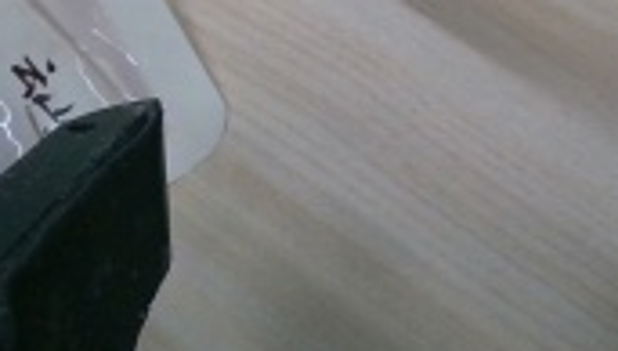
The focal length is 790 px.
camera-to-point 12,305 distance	0.06 m
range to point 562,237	0.12 m
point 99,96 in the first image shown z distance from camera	0.14 m
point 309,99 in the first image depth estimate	0.14 m
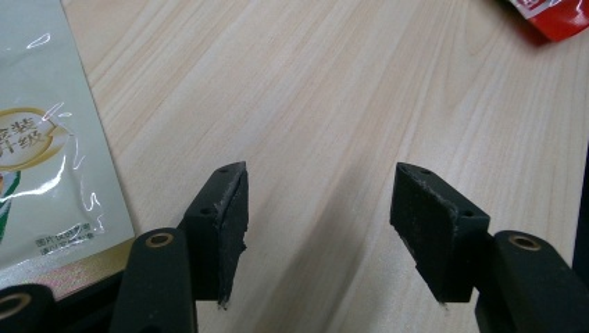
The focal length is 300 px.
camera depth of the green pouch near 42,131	0.12 m
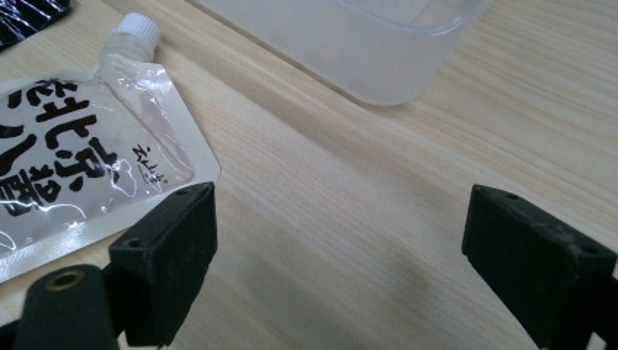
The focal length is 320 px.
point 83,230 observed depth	0.12 m
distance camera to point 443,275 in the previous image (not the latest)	0.07 m
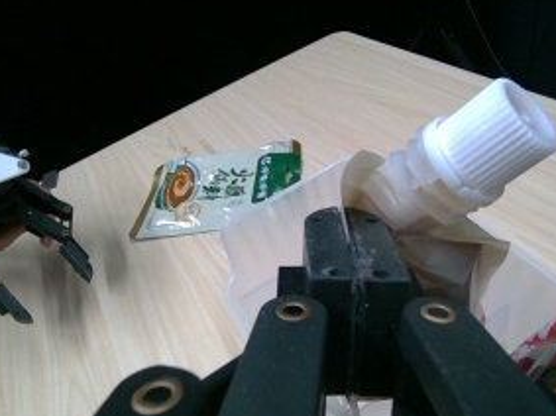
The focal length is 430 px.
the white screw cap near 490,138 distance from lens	0.08 m
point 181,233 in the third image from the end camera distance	0.07 m
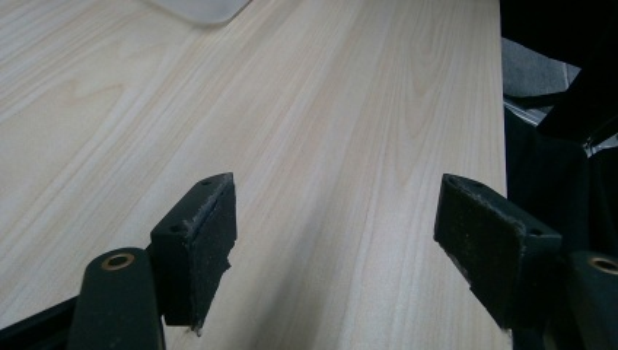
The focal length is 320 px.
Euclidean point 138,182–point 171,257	0.10 m
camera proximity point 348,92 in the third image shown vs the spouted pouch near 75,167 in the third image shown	The spouted pouch near 75,167 in the third image shown
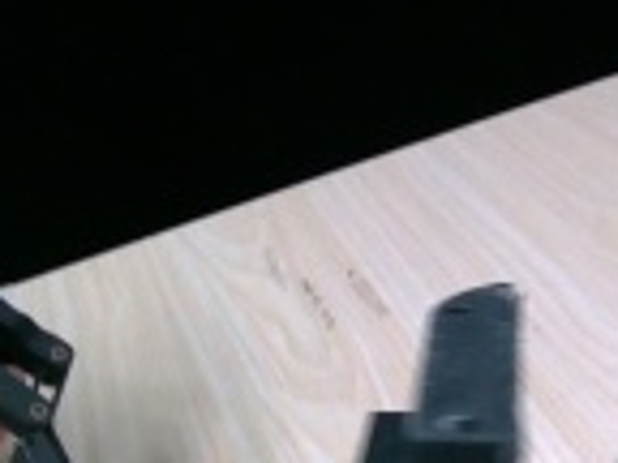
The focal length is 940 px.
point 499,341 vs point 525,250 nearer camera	Point 499,341
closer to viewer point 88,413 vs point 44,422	Point 44,422
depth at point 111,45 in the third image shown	0.14 m
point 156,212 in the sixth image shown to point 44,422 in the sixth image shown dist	0.89 m
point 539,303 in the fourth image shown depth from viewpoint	0.21 m
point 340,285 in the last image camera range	0.50 m
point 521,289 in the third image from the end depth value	0.22 m
